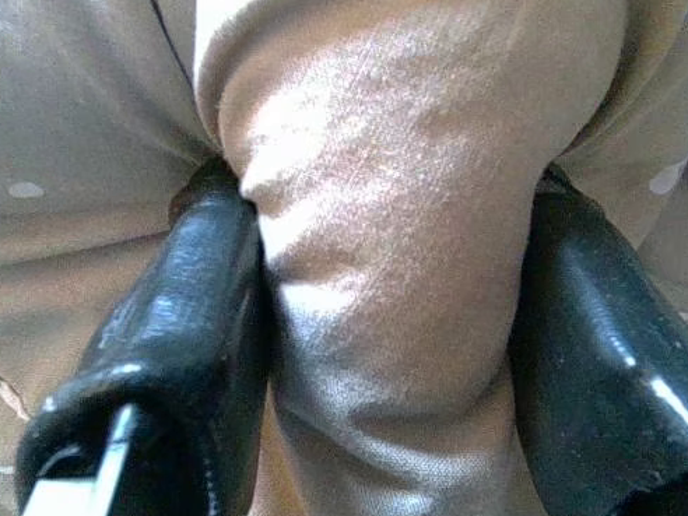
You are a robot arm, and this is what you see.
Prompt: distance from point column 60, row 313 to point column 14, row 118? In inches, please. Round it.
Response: 2 in or so.

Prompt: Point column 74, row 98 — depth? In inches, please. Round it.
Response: 3 in, roughly.

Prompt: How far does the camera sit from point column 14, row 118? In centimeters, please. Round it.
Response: Point column 14, row 118 sits about 8 cm away.

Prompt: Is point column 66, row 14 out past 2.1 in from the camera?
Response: Yes

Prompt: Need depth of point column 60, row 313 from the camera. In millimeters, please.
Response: Close to 113 mm.

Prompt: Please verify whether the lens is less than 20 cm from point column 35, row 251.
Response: Yes

